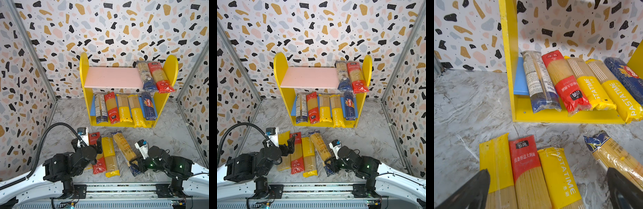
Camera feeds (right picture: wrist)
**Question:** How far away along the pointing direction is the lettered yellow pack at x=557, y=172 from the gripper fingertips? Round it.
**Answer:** ~16 centimetres

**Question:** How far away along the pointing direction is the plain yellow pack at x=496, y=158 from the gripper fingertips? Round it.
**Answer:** ~18 centimetres

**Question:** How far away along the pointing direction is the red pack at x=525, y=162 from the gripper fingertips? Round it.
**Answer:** ~17 centimetres

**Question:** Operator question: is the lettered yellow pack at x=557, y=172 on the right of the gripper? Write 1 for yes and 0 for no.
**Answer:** 1

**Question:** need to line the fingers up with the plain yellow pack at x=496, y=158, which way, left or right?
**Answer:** left

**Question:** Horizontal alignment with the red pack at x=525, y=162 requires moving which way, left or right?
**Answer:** left

